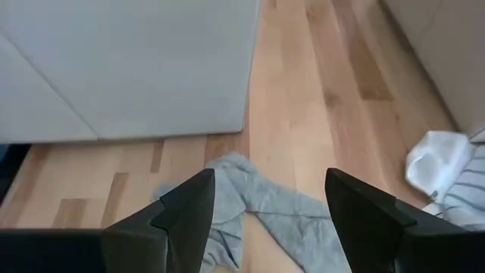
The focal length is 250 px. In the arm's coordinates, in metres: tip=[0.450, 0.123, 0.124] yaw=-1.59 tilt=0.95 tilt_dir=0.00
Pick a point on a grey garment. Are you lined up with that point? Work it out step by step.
Grey garment: at (280, 221)
Going straight down, the gripper lands at: (260, 238)
Error right in the image ≈ 0.019 m
Error up in the image ≈ 0.014 m
Image right, in the arm's axes = (cos(yaw), sin(yaw)) = (cos(-1.59), sin(-1.59)) = (-0.019, -1.000)
Image up, in the arm's axes = (-sin(yaw), cos(yaw)) = (1.000, -0.019)
Move = error right × image right + error up × image up = 0.019 × (-0.019, -1.000) + 0.014 × (1.000, -0.019) = (0.014, -0.019) m
New position = tip + move = (0.450, 0.123) + (0.014, -0.019) = (0.464, 0.104) m
Distance to move = √(0.014² + (-0.019)²) = 0.024 m
Lined up (within 0.02 m)? 0.024 ≥ 0.02, so no
